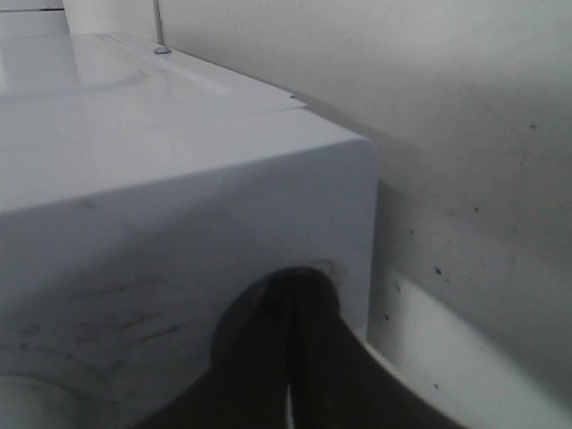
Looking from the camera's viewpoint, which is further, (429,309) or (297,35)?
(297,35)

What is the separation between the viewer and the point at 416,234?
0.130 meters

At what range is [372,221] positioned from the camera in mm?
113

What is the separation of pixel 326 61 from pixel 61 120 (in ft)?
0.276

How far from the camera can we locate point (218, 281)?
0.096m

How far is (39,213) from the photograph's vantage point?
0.074m

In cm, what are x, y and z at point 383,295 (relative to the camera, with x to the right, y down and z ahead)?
(3.3, 3.3, 15.0)

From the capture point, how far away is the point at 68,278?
0.079 m

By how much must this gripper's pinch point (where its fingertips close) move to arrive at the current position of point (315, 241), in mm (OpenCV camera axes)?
(7, -21, -14)

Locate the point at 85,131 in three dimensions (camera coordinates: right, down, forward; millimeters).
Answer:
(-48, -16, 107)

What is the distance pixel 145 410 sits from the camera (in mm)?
98

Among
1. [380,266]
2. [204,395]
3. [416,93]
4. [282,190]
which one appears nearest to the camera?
[204,395]

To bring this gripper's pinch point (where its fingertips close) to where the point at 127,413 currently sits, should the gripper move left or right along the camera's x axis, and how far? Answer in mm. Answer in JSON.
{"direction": "left", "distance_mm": 34}

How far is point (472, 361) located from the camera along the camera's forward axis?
12.1 cm

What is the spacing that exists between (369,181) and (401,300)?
5.3cm

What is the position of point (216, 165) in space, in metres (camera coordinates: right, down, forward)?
(-0.014, -0.006, 0.089)

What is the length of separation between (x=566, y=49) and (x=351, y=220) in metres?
0.055

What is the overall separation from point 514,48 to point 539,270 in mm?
47

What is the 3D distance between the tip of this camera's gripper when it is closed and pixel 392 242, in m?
0.042

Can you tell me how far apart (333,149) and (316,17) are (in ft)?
0.233

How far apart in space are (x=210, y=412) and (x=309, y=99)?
4.89 inches

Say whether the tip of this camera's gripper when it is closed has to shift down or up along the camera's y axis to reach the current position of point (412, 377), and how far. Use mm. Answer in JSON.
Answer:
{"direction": "down", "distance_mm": 27}

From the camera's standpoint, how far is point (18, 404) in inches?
2.99

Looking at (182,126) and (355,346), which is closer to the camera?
(355,346)

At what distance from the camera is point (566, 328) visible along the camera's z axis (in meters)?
0.095

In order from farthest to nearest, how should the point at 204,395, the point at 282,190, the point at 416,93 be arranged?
the point at 416,93 > the point at 282,190 > the point at 204,395

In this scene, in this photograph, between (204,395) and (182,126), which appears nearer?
(204,395)
